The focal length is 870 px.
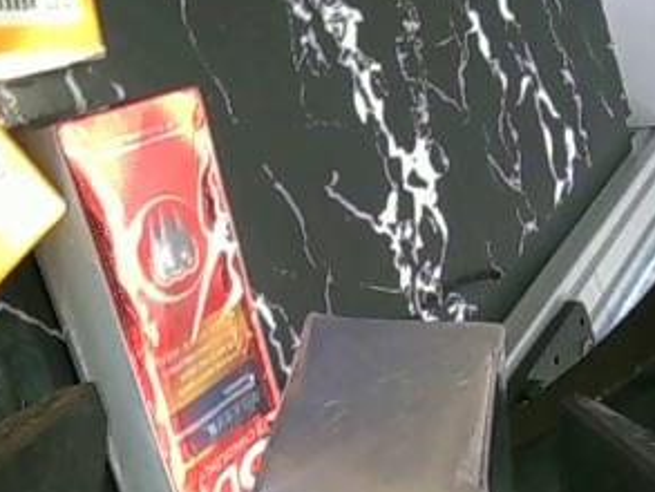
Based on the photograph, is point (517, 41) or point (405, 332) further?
point (517, 41)

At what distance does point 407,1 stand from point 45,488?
37.7 cm

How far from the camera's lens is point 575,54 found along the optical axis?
1.913 ft

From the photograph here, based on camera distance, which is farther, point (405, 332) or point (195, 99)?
point (195, 99)

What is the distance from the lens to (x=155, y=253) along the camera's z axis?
28.5cm

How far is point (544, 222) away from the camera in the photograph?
21.70 inches

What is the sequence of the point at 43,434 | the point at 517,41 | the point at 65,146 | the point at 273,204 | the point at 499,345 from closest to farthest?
the point at 43,434 → the point at 499,345 → the point at 65,146 → the point at 273,204 → the point at 517,41

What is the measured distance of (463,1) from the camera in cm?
48.7

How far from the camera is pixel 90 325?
11.36 inches

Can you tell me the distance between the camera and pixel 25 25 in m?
0.255

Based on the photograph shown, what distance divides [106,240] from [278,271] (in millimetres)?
122

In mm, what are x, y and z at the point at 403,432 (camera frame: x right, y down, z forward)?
(12, 30, 138)

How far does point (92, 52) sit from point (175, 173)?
0.151 ft

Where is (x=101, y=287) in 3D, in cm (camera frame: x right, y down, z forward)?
(-7.1, 1.3, 27.4)

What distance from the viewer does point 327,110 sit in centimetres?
40.7

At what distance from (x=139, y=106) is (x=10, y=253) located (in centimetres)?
6.3

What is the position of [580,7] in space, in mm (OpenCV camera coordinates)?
(168, -158, 586)

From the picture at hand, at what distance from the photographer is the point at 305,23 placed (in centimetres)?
39.7

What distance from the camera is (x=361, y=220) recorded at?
424mm

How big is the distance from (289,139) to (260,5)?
0.058 m

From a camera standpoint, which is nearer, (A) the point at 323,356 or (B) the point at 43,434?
(B) the point at 43,434

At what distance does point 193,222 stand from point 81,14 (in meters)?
0.074

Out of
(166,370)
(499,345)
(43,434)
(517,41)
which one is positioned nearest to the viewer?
(43,434)
